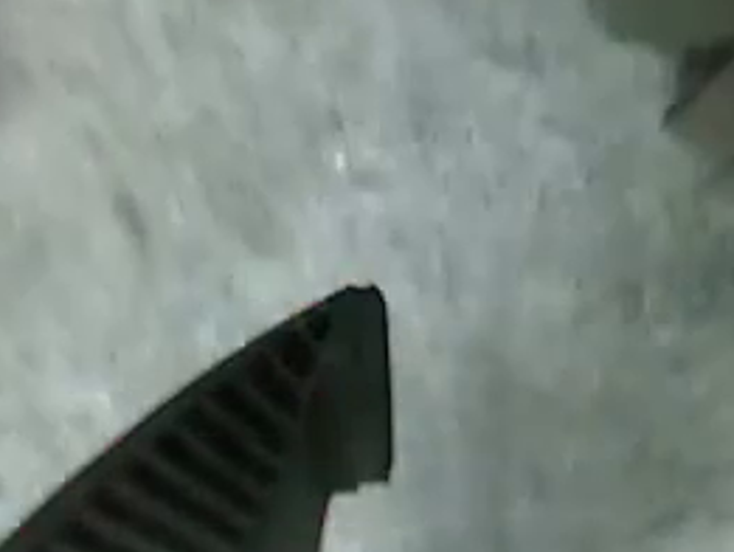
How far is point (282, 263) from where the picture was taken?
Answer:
8.3 inches
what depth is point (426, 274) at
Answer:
8.4 inches
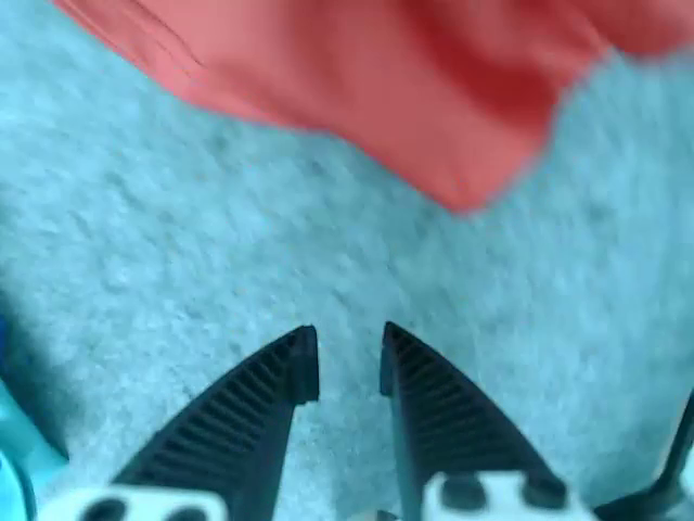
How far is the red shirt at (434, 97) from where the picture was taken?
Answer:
7.3 inches
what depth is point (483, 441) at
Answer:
3.5 inches
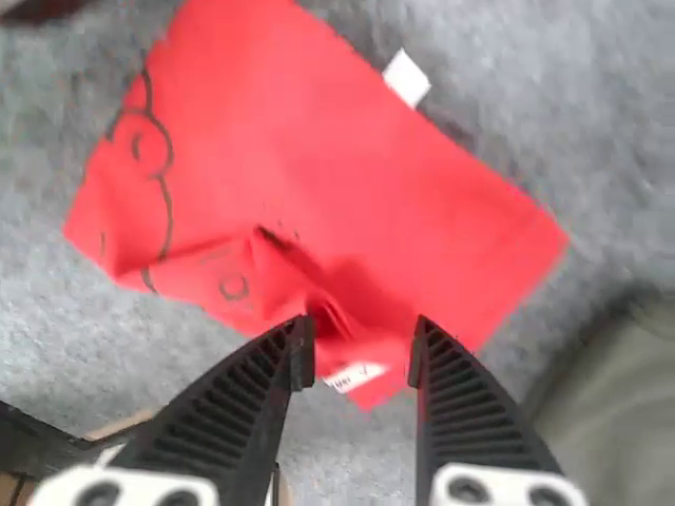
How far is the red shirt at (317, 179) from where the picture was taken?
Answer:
8.0 inches
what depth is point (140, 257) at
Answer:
8.2 inches
